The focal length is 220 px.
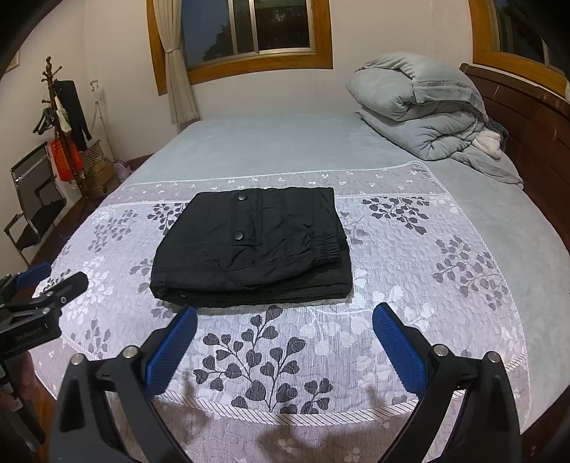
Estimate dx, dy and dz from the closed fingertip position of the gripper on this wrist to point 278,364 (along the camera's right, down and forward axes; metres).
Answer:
(-0.009, 0.127, 0.137)

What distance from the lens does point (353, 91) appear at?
106.8 centimetres

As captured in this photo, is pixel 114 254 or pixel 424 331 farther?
pixel 114 254

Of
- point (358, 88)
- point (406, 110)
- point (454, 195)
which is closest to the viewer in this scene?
point (454, 195)

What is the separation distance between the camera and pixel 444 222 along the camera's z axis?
1.443ft

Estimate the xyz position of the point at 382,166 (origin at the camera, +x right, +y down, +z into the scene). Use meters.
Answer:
(0.346, -0.271, 0.679)

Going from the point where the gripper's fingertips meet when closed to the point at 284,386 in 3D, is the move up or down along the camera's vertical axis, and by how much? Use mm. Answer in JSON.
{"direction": "down", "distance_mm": 150}

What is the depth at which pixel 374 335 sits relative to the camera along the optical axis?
282mm

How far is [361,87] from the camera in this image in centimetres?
93.1

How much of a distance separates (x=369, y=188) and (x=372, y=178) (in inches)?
2.55

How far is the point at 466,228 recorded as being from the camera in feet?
1.35

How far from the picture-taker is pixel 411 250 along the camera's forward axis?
1.290 ft

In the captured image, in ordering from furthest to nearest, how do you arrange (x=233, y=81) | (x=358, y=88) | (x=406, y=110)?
(x=233, y=81)
(x=358, y=88)
(x=406, y=110)

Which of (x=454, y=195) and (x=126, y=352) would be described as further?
(x=454, y=195)

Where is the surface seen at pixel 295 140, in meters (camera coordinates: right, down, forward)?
(0.053, -0.469, 0.920)

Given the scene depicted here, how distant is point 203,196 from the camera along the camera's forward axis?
42.3 cm

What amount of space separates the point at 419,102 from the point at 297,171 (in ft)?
2.02

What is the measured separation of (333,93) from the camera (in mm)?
1648

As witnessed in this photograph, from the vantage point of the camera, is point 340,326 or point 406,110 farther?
point 406,110

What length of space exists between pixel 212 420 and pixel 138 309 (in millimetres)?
238

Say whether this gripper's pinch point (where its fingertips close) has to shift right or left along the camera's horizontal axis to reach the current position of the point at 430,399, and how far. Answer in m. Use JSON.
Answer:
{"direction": "right", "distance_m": 0.045}

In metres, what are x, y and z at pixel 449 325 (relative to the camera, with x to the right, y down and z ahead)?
(0.267, 0.131, 0.262)

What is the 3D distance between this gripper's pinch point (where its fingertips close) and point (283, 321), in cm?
20.2

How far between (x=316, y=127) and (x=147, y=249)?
1.01 metres

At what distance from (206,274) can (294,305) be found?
14.2 centimetres

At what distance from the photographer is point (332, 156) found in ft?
2.53

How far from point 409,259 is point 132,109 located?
9.560 ft
